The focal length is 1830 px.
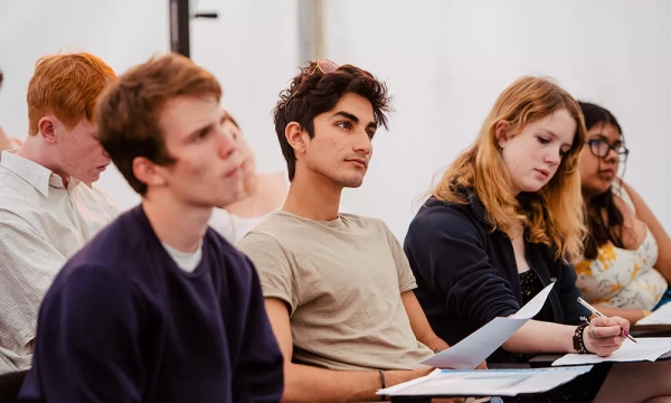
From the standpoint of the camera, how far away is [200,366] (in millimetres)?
2576

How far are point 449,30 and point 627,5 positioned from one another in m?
0.82

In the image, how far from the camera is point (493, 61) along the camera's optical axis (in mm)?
7977

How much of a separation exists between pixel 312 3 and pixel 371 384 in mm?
4603

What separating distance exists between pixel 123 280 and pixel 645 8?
6006 mm

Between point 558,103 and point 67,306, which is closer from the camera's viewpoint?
point 67,306

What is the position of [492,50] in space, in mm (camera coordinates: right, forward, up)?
(685, 7980, 656)

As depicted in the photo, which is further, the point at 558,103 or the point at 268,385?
the point at 558,103

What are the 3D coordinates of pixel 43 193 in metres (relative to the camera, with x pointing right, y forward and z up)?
(-0.63, 3.94, 0.02)

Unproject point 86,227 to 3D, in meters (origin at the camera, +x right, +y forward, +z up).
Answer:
(-0.57, 4.17, -0.06)

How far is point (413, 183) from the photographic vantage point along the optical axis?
26.3ft

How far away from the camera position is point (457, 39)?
7.98 meters

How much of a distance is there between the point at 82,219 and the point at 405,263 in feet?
2.45

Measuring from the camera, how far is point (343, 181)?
3852 mm

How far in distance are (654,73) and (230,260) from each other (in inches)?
220

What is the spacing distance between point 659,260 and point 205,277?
427 cm

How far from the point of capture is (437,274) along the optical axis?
15.4 ft

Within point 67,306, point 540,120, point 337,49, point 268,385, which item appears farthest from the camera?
point 337,49

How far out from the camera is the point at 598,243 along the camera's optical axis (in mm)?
6145

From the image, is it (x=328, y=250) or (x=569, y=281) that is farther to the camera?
(x=569, y=281)

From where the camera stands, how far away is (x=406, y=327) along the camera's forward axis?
157 inches

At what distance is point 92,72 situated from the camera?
3.83 m

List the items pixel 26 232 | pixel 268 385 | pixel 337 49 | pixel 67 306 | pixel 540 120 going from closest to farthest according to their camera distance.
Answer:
pixel 67 306 < pixel 268 385 < pixel 26 232 < pixel 540 120 < pixel 337 49
